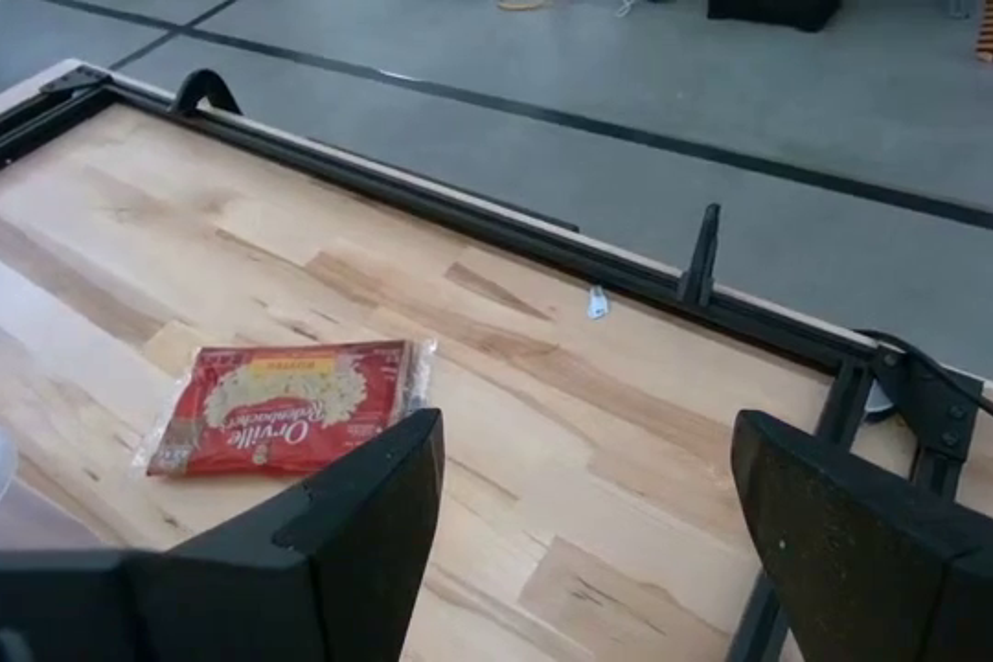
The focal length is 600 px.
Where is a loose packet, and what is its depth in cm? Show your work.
Position in the image: (291, 409)
Edges: (170, 413), (427, 404)
Size in the image = sqrt((427 - 170)**2 + (413 - 404)**2) = 257 px
True size ~ 18.5 cm
Depth = focal length * true size / size in the image = 600 * 18.5 / 257 = 43.2 cm
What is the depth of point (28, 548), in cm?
34.5
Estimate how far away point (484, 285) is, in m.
0.496
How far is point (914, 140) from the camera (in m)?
1.996
